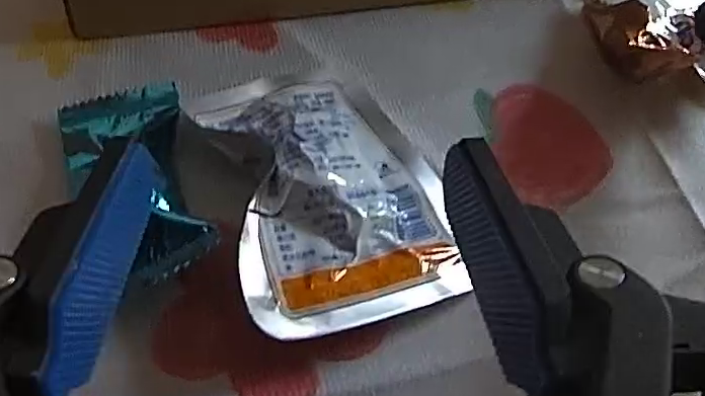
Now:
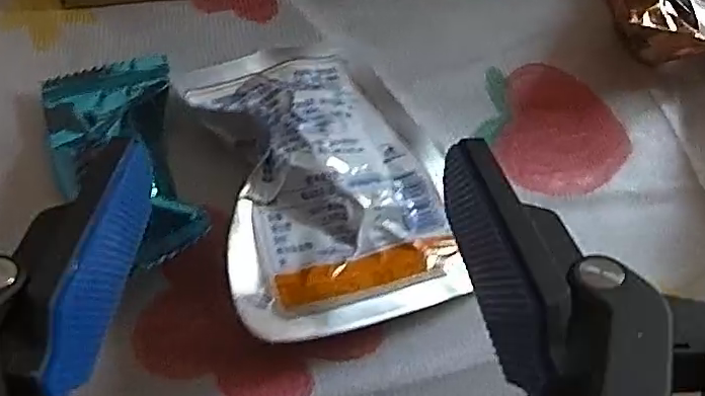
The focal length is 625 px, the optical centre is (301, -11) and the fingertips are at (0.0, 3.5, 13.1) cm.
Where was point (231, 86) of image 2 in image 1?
[236, 110]
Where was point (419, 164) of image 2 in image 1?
[412, 179]
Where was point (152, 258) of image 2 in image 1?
[167, 268]
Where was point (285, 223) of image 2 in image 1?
[289, 233]
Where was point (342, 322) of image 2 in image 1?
[345, 321]
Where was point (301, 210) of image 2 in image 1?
[304, 221]
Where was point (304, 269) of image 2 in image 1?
[308, 274]
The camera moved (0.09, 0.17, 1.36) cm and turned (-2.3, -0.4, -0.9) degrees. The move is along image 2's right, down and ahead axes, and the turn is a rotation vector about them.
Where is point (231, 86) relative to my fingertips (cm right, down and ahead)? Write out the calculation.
Match in image 1: (236, 110)
Lens distortion: small
Corrected for the turn = (236, 110) rotated by (2.3, 0.4, 0.9) degrees = (239, 83)
Parallax in x = 239 - 231 = 8 px, too small to triangulate
Depth ≈ 16.2 cm
Right of the camera = (x - centre x) * depth / focal length = (231 - 301) * 16.2 / 625 = -1.8 cm
Down from the camera = (y - centre y) * depth / focal length = (86 - (-11)) * 16.2 / 625 = 2.5 cm
From the fingertips = (right, down, depth) - fingertips = (-1.8, 2.5, 16.2) - (0.0, 3.5, 13.1) = (-1.8, -1.0, 3.1) cm
Between the fingers? no
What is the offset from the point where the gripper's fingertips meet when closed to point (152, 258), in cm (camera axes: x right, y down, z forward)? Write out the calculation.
Match in image 1: (167, 268)
Lens distortion: too large to triangulate
Depth ≈ 12.3 cm
Right of the camera ≈ -3.2 cm
Down from the camera ≈ 5.8 cm
From the fingertips = (right, down, depth) - fingertips = (-3.2, 5.8, 12.3) - (0.0, 3.5, 13.1) = (-3.2, 2.3, -0.8) cm
Between the fingers? no
